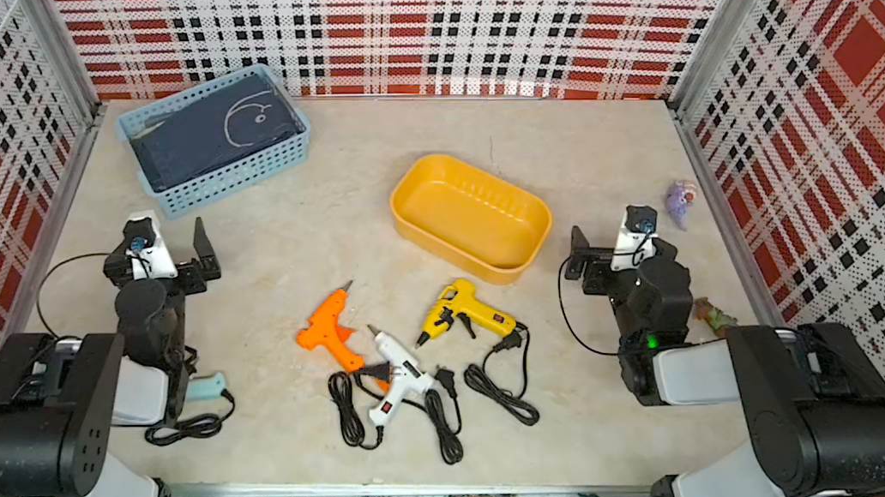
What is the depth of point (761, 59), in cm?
105.4
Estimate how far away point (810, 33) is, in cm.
93.4
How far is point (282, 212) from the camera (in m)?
1.070
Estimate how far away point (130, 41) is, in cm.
118.0
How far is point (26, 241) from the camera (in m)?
1.065
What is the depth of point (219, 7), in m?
1.124
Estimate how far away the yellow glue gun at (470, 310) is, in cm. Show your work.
Endpoints: (468, 280), (472, 341)
Actual size ~ 9.3 cm
Apparent size = sqrt((472 - 468)**2 + (341 - 280)**2) = 61 px
Focal length ~ 630 px
Distance from the camera = focal length * actual size / apparent size = 630 * 9.3 / 61 = 96.0 cm
